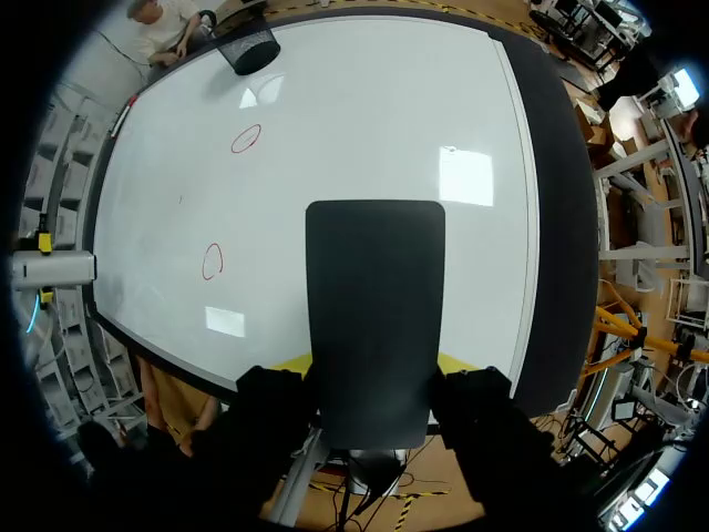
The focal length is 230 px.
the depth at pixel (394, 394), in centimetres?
It's about 8.7 cm away.

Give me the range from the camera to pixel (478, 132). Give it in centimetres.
Its depth is about 21.2 cm.

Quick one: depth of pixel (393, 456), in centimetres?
It's 65.2 cm away.

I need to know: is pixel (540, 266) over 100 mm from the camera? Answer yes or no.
yes

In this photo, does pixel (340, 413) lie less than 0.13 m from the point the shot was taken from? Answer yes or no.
yes

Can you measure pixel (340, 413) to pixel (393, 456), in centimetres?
85.6 cm or so.

